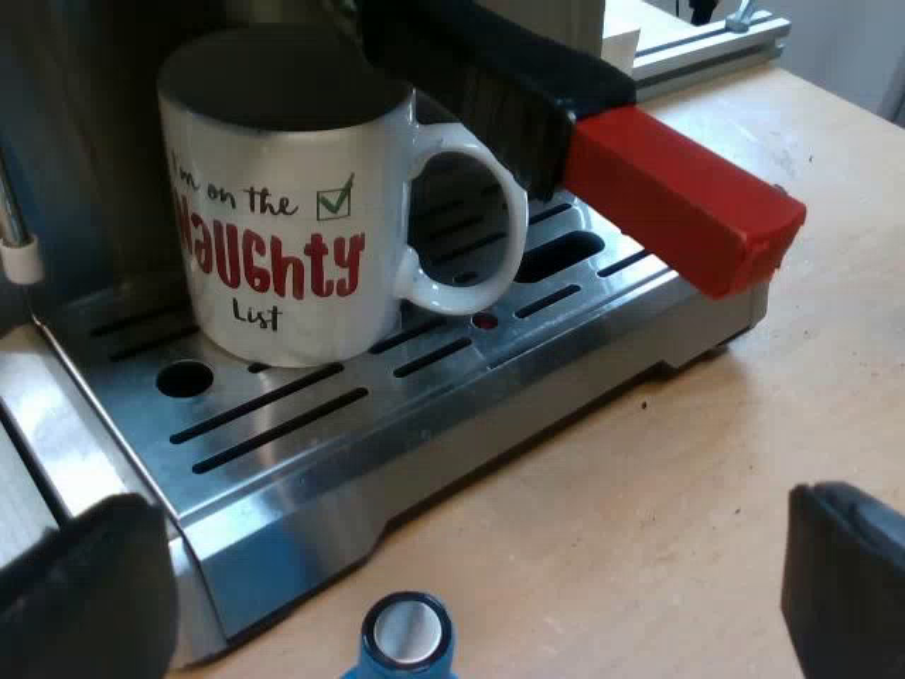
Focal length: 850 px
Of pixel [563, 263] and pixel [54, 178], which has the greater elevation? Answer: Pixel [54, 178].
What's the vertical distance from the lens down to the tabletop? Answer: 0.274 m.
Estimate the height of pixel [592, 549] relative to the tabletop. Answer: 0.000 m.
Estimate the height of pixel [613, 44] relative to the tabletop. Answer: 0.073 m.
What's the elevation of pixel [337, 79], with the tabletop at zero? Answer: 0.150 m.
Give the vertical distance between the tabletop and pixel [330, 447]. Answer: 0.056 m.
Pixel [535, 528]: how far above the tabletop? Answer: 0.000 m.
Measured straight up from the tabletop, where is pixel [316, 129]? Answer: 0.149 m.
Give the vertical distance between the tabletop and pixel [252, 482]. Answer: 0.056 m.
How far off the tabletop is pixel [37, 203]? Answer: 0.105 m.
